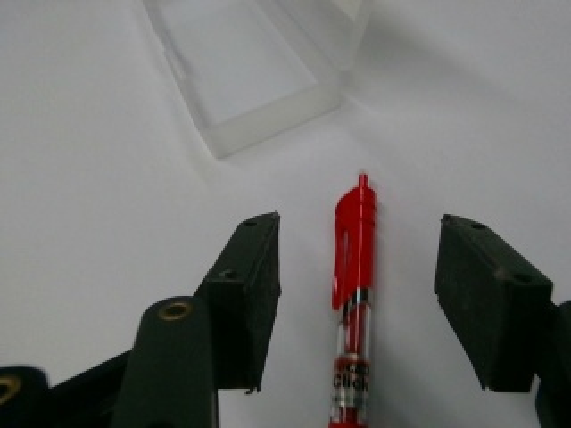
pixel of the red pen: (354, 271)
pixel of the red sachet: red sachet not visible
